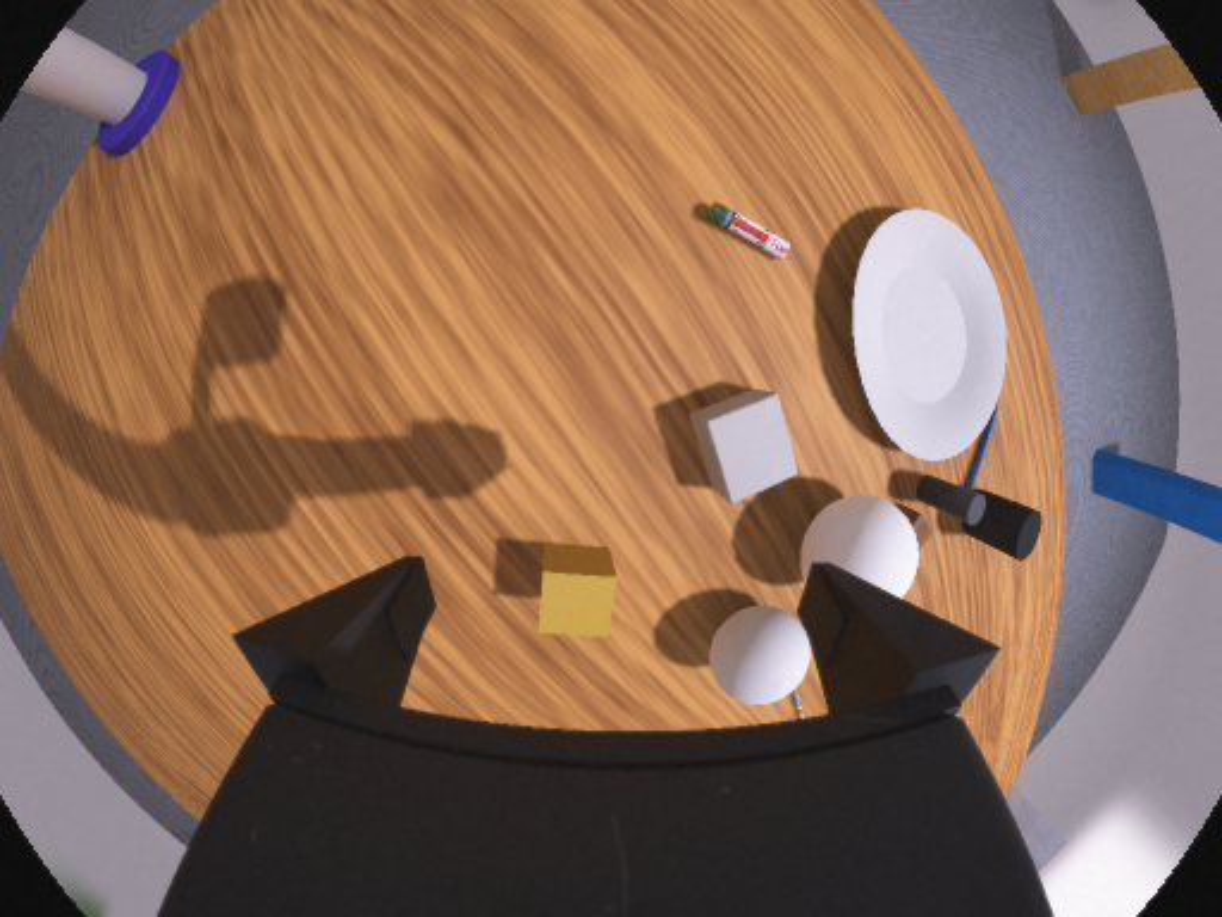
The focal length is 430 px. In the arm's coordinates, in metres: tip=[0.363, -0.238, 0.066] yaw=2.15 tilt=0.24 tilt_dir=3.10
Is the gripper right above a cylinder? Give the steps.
Cylinder: pixel (951, 500)
Spot straight below the gripper: (586, 474)
Error right in the image ≈ 0.217 m
Error up in the image ≈ -0.015 m
Image right, in the arm's axes = (cos(yaw), sin(yaw)) = (cos(2.15), sin(2.15)) = (-0.547, 0.837)
Image up, in the arm's axes = (-sin(yaw), cos(yaw)) = (-0.837, -0.547)
Move = error right × image right + error up × image up = 0.217 × (-0.547, 0.837) + (-0.015) × (-0.837, -0.547) = (-0.106, 0.190) m
New position = tip + move = (0.363, -0.238) + (-0.106, 0.190) = (0.257, -0.048) m
Length of the move = √((-0.106)² + 0.190²) = 0.218 m
Lined up (within 0.02 m)? 0.218 ≥ 0.02, so no
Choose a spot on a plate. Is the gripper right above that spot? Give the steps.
Plate: pixel (929, 335)
Spot straight below the gripper: (586, 474)
Error right in the image ≈ 0.210 m
Error up in the image ≈ 0.084 m
Image right, in the arm's axes = (cos(yaw), sin(yaw)) = (cos(2.15), sin(2.15)) = (-0.547, 0.837)
Image up, in the arm's axes = (-sin(yaw), cos(yaw)) = (-0.837, -0.547)
Move = error right × image right + error up × image up = 0.210 × (-0.547, 0.837) + 0.084 × (-0.837, -0.547) = (-0.185, 0.130) m
New position = tip + move = (0.363, -0.238) + (-0.185, 0.130) = (0.178, -0.108) m
Length of the move = √((-0.185)² + 0.130²) = 0.226 m
Lined up (within 0.02 m)? 0.226 ≥ 0.02, so no
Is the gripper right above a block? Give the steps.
Block: pixel (576, 591)
Spot straight below the gripper: (586, 474)
Error right in the image ≈ -0.007 m
Error up in the image ≈ -0.046 m
Image right, in the arm's axes = (cos(yaw), sin(yaw)) = (cos(2.15), sin(2.15)) = (-0.547, 0.837)
Image up, in the arm's axes = (-sin(yaw), cos(yaw)) = (-0.837, -0.547)
Move = error right × image right + error up × image up = -0.007 × (-0.547, 0.837) + (-0.046) × (-0.837, -0.547) = (0.042, 0.019) m
New position = tip + move = (0.363, -0.238) + (0.042, 0.019) = (0.405, -0.219) m
Length of the move = √(0.042² + 0.019²) = 0.046 m
Lined up (within 0.02 m)? 0.046 ≥ 0.02, so no
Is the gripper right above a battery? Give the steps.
Battery: pixel (748, 230)
Spot straight below the gripper: (586, 474)
Error right in the image ≈ 0.076 m
Error up in the image ≈ 0.121 m
Image right, in the arm's axes = (cos(yaw), sin(yaw)) = (cos(2.15), sin(2.15)) = (-0.547, 0.837)
Image up, in the arm's axes = (-sin(yaw), cos(yaw)) = (-0.837, -0.547)
Move = error right × image right + error up × image up = 0.076 × (-0.547, 0.837) + 0.121 × (-0.837, -0.547) = (-0.143, -0.003) m
New position = tip + move = (0.363, -0.238) + (-0.143, -0.003) = (0.220, -0.241) m
Length of the move = √((-0.143)² + (-0.003)²) = 0.143 m
Lined up (within 0.02 m)? 0.143 ≥ 0.02, so no
